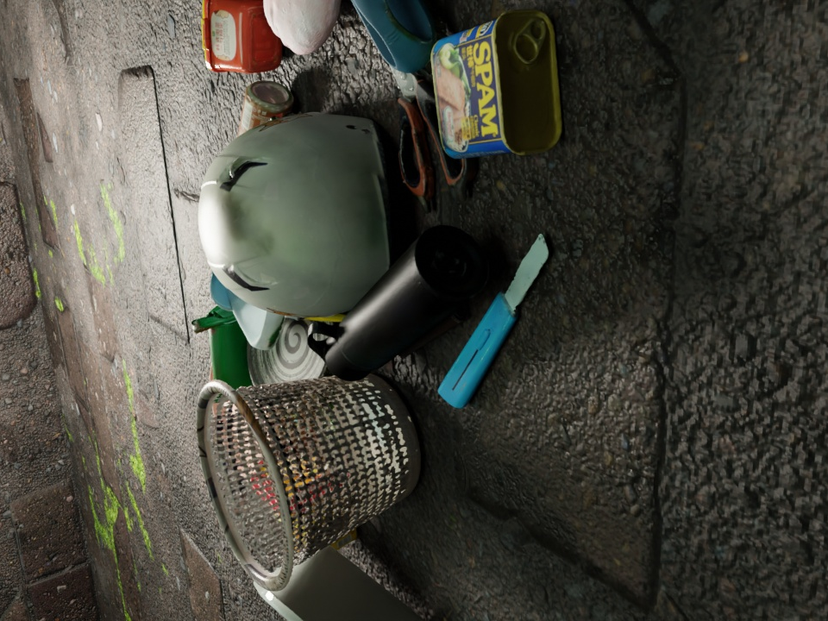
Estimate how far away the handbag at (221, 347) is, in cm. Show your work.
Edge pixels: (212, 308), (241, 386)
True span across the view ~ 11.6 cm
Span in pixels = sqrt((241 - 212)**2 + (386 - 308)**2) = 83 px
Focal length ~ 790 px
Distance = focal length * true span / span in pixels = 790 * 11.6 / 83 = 110.4 cm
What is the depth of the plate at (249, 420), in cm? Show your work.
Edge pixels: (201, 392), (282, 481)
True span across the view ~ 19.1 cm
Span in pixels = sqrt((282 - 201)**2 + (481 - 392)**2) = 120 px
Distance = focal length * true span / span in pixels = 790 * 19.1 / 120 = 125.7 cm
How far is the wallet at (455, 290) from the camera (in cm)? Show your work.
Edge pixels: (432, 227), (417, 350)
True span across the view ~ 12.4 cm
Span in pixels = sqrt((432 - 417)**2 + (350 - 227)**2) = 124 px
Distance = focal length * true span / span in pixels = 790 * 12.4 / 124 = 79.0 cm
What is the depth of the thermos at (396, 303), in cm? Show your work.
Edge pixels: (472, 237), (342, 379)
True span across the view ~ 18.2 cm
Span in pixels = sqrt((472 - 342)**2 + (379 - 237)**2) = 193 px
Distance = focal length * true span / span in pixels = 790 * 18.2 / 193 = 74.5 cm
